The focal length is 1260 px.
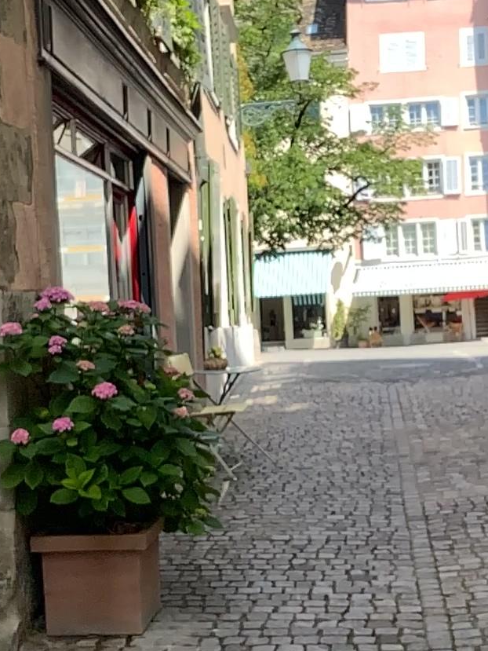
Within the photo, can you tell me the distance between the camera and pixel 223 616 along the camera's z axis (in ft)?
16.1

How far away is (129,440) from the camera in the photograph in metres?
4.87

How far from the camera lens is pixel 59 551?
475 centimetres

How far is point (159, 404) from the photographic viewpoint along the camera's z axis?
4950mm
